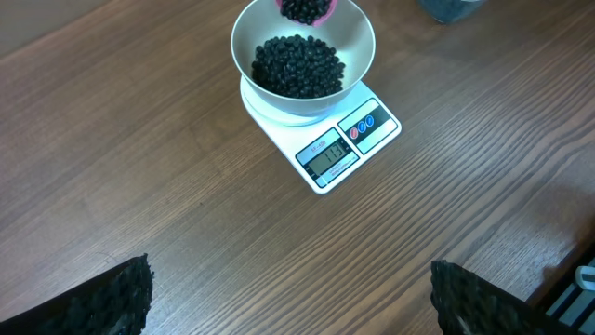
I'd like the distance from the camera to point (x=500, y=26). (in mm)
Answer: Point (x=500, y=26) sits about 488 mm away.
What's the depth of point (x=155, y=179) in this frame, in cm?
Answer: It's roughly 39.8 cm from the lens.
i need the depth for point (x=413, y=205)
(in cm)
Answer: Depth: 39.2 cm.
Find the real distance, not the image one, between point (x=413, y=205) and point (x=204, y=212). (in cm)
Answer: That's roughly 27.0 cm.
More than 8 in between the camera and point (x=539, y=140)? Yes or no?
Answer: Yes.
